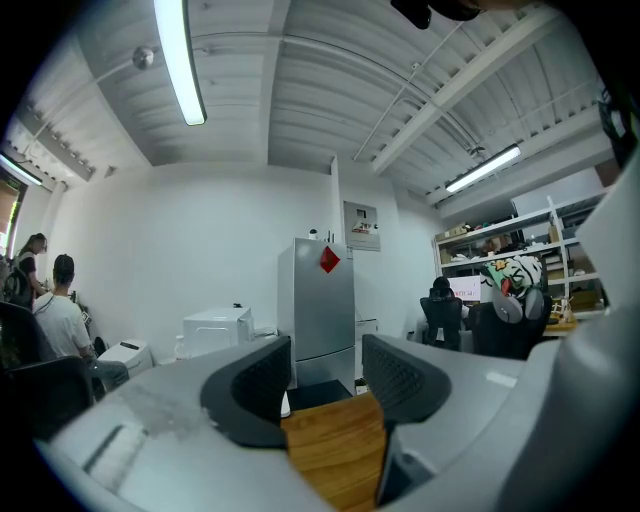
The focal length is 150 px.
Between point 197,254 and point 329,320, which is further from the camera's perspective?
point 197,254

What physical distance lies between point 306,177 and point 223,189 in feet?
3.344

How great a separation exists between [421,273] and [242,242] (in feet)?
8.306

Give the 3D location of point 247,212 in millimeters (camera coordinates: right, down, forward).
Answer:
(-812, -496, 1499)

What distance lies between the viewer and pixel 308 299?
0.972 meters

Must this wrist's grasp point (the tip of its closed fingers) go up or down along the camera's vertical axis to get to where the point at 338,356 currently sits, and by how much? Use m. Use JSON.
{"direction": "down", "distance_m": 0.684}

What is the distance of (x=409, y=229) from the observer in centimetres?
220.5

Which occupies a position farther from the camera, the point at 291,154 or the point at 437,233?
the point at 437,233

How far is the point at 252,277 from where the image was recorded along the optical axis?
1414mm

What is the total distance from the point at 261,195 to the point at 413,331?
2.779 metres

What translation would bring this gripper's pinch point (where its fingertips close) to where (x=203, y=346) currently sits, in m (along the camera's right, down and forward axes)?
(-0.597, 0.385, 0.458)

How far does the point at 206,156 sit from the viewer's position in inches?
56.36

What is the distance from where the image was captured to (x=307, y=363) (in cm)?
89.5

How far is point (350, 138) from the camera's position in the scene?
1510 mm

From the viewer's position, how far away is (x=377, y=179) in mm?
1890

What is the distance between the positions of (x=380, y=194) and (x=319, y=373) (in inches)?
81.68

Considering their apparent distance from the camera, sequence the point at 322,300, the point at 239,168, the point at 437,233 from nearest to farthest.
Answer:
the point at 322,300 < the point at 239,168 < the point at 437,233

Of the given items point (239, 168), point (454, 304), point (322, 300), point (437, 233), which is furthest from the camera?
point (437, 233)

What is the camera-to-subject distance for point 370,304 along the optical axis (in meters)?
1.540

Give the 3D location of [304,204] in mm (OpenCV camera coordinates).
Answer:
(-213, -637, 1718)

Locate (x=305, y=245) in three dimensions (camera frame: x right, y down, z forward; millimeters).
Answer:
(-117, -87, 1027)

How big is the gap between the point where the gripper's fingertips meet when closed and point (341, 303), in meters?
1.026

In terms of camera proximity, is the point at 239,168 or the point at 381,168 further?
the point at 381,168

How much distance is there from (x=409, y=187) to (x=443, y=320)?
2243 millimetres

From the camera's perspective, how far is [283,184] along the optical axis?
168.5cm

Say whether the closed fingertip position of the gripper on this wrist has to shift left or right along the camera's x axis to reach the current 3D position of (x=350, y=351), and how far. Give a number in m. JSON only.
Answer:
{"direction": "right", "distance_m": 0.212}

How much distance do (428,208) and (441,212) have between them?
42.8 centimetres
